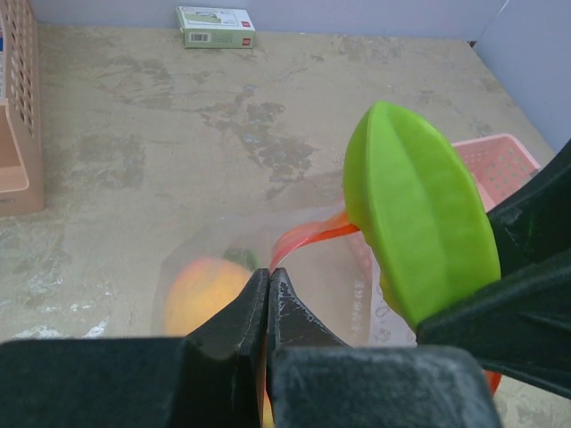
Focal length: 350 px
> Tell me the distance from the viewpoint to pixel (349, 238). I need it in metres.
It's roughly 0.433 m from the lens.
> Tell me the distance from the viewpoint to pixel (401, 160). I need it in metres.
It's roughly 0.119 m from the lens.
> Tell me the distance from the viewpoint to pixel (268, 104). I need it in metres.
It's roughly 0.518 m from the lens.
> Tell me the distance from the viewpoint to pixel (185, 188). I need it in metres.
It's roughly 0.414 m from the lens.
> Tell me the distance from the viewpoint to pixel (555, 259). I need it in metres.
It's roughly 0.110 m from the lens.
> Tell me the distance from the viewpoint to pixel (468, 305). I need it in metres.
It's roughly 0.118 m from the lens.
